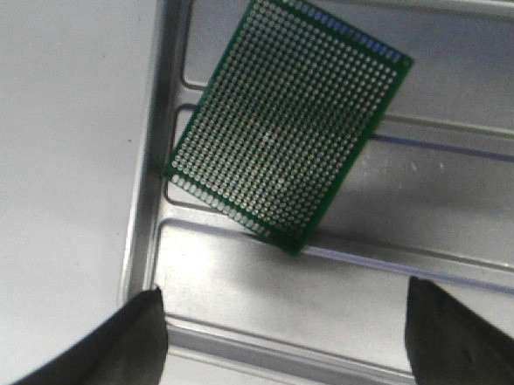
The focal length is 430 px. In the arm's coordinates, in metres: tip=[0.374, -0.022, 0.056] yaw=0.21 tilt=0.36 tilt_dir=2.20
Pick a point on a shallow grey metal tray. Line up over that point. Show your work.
Shallow grey metal tray: at (448, 200)
Where the gripper would land: (305, 280)
Gap right in the picture ≈ 0.051 m
Gap up in the picture ≈ 0.029 m
Picture right, in the arm's axes = (cos(yaw), sin(yaw)) = (cos(0.21), sin(0.21)) = (0.978, 0.208)
Picture up, in the arm's axes = (-sin(yaw), cos(yaw)) = (-0.208, 0.978)
Move = gap right × picture right + gap up × picture up = 0.051 × (0.978, 0.208) + 0.029 × (-0.208, 0.978) = (0.044, 0.039) m
New position = tip + move = (0.374, -0.022) + (0.044, 0.039) = (0.418, 0.017) m
Distance to move = √(0.044² + 0.039²) = 0.059 m
Lined up to begin with (within 0.02 m)? 0.059 ≥ 0.02, so no
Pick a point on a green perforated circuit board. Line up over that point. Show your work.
Green perforated circuit board: at (300, 91)
Where the gripper would land: (305, 280)
Gap right in the picture ≈ 0.000 m
Gap up in the picture ≈ 0.069 m
Picture right, in the arm's axes = (cos(yaw), sin(yaw)) = (cos(0.21), sin(0.21)) = (0.978, 0.208)
Picture up, in the arm's axes = (-sin(yaw), cos(yaw)) = (-0.208, 0.978)
Move = gap right × picture right + gap up × picture up = 0.000 × (0.978, 0.208) + 0.069 × (-0.208, 0.978) = (-0.014, 0.067) m
New position = tip + move = (0.374, -0.022) + (-0.014, 0.067) = (0.360, 0.045) m
Distance to move = √((-0.014)² + 0.067²) = 0.068 m
Lined up to begin with (within 0.02 m)? 0.068 ≥ 0.02, so no
